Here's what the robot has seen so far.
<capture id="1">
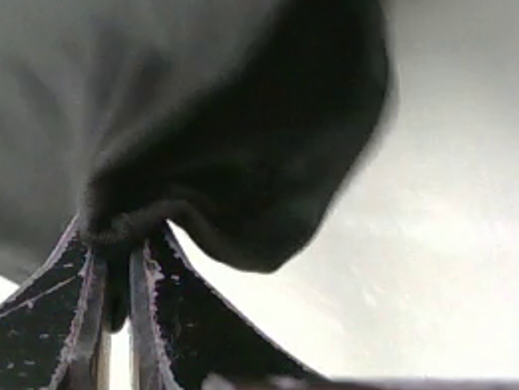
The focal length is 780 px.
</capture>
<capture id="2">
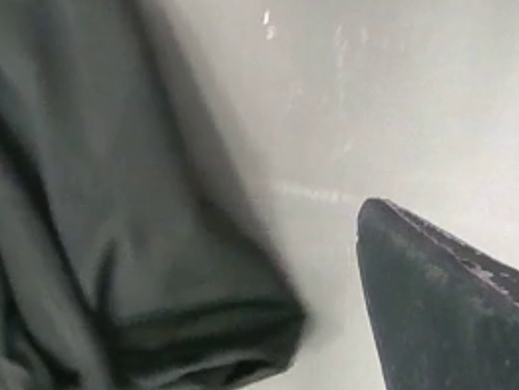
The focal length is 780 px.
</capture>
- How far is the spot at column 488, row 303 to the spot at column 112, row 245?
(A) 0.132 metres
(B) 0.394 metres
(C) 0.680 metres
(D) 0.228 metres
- D
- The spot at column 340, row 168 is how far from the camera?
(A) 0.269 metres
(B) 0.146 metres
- A
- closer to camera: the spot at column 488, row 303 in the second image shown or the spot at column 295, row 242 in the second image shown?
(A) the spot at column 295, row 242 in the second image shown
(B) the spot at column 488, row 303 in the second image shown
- B
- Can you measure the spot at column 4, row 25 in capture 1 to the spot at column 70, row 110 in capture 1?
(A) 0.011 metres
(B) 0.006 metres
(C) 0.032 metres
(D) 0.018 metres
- C
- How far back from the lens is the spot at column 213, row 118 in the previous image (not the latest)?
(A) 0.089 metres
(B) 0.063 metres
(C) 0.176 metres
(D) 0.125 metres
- C
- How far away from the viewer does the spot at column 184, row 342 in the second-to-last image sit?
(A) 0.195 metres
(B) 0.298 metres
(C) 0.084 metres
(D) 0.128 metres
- C
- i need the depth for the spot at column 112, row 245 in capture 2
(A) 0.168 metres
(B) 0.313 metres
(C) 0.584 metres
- B
